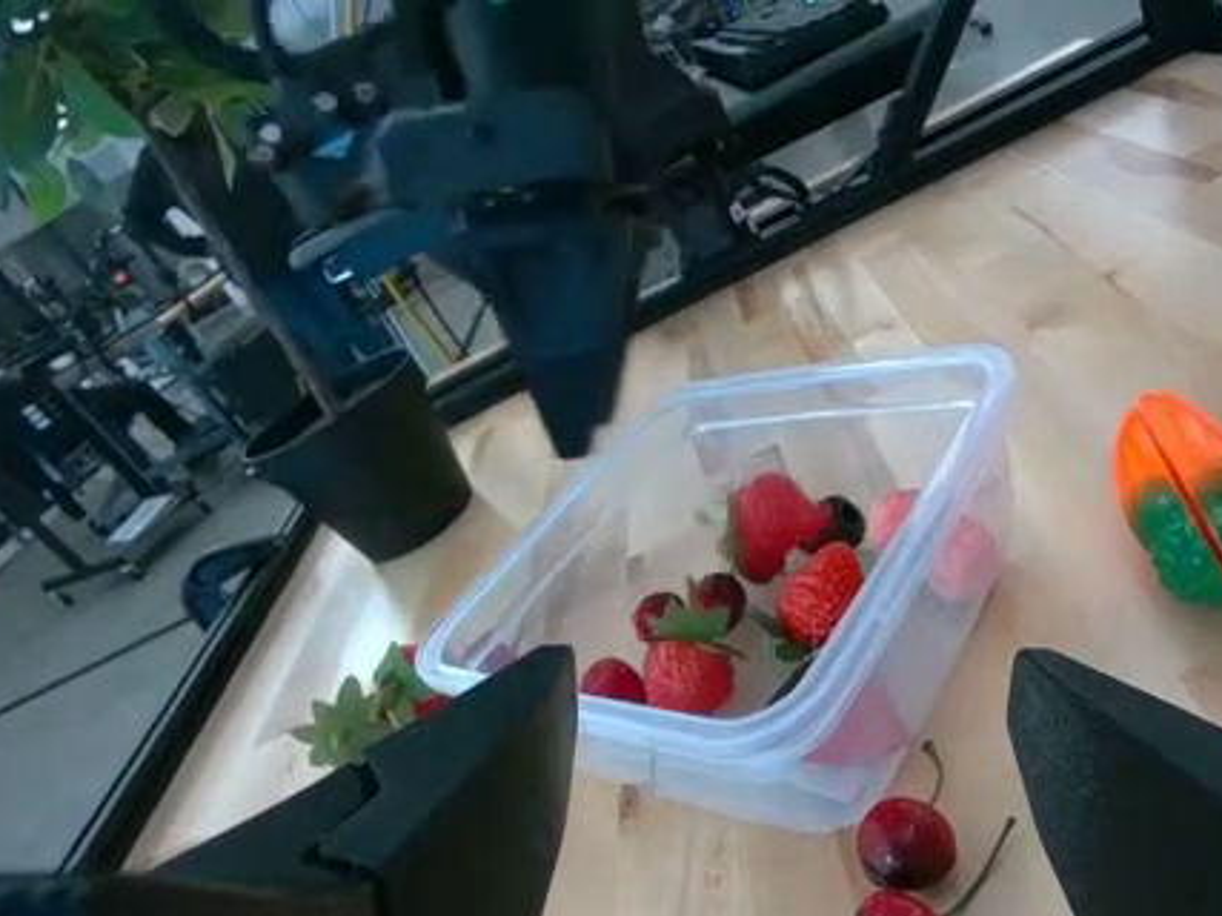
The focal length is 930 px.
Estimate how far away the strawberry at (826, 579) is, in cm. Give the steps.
Actual span ≈ 3.6 cm
Edges: (790, 636), (849, 544)
Span in the image = √((849 − 790)² + (636 − 544)²) = 109 px
Distance = focal length × actual span / span in the image = 930 × 3.6 / 109 = 30.7 cm
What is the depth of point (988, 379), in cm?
27.3
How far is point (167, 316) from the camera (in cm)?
363.6
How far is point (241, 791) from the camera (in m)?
0.430
